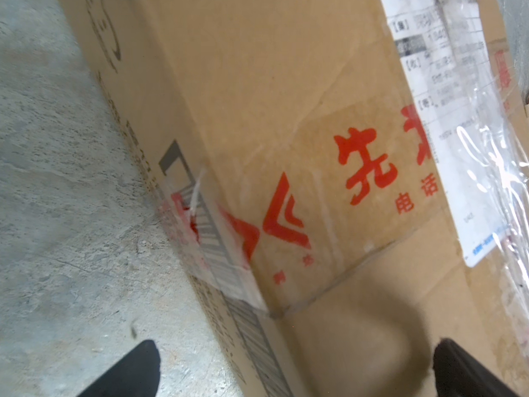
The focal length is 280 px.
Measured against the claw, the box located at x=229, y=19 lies left.
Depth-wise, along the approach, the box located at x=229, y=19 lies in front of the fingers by 2 cm.
